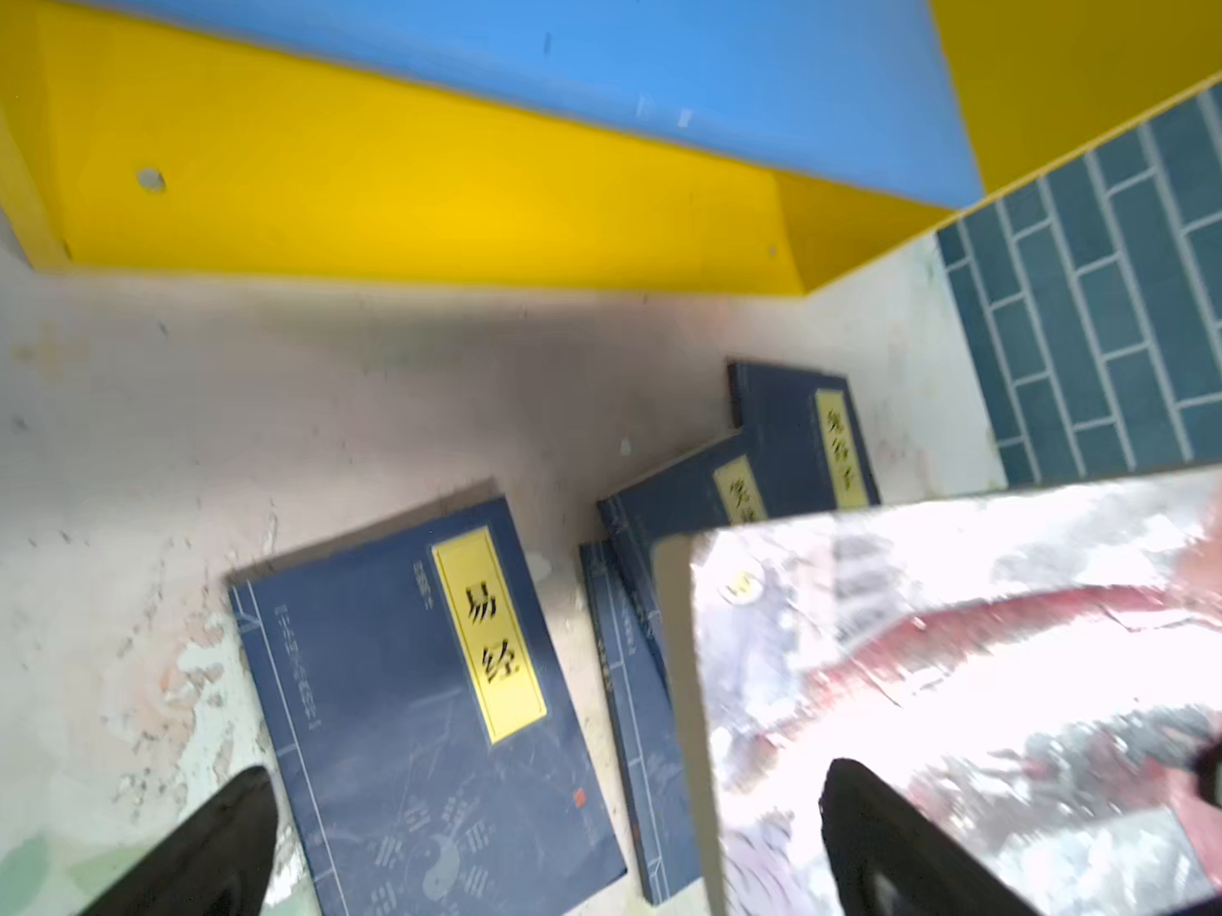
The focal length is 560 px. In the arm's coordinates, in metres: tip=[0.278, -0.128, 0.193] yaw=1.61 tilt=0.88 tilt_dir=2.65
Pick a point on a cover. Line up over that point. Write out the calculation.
Cover: at (449, 810)
Going straight down, the gripper lands at: (343, 678)
Offset right in the picture ≈ 0.049 m
Offset up in the picture ≈ -0.053 m
Picture right, in the arm's axes = (cos(yaw), sin(yaw)) = (cos(1.61), sin(1.61)) = (-0.039, 0.999)
Picture up, in the arm's axes = (-sin(yaw), cos(yaw)) = (-0.999, -0.039)
Move = offset right * picture right + offset up * picture up = 0.049 * (-0.039, 0.999) + (-0.053) * (-0.999, -0.039) = (0.051, 0.051) m
Goal = tip + move = (0.278, -0.128) + (0.051, 0.051) = (0.329, -0.077) m
Distance to move = sqrt(0.051^2 + 0.051^2) = 0.072 m
Lined up before the move (within 0.02 m)? 0.072 >= 0.02, so no
